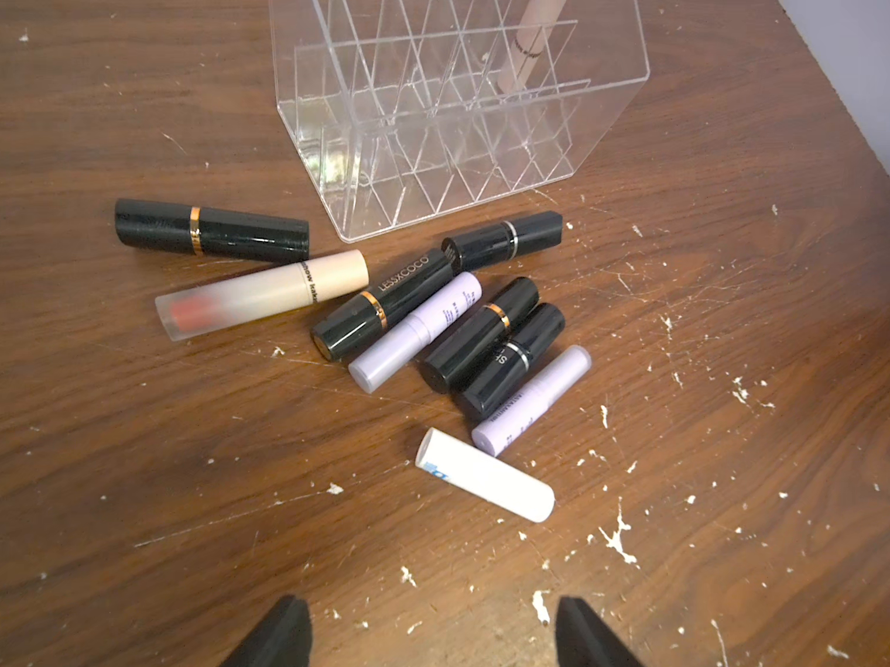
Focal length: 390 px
<question>What is the projected distance from the fingertips to the white tube at (485, 473) along the approach direction?</question>
<answer>I'd say 8.8 centimetres.</answer>
<question>Is the robot's tool lined up with the white tube at (485, 473), allowing 3.2 centimetres of error? Write 1 for yes and 0 for no.</question>
<answer>0</answer>
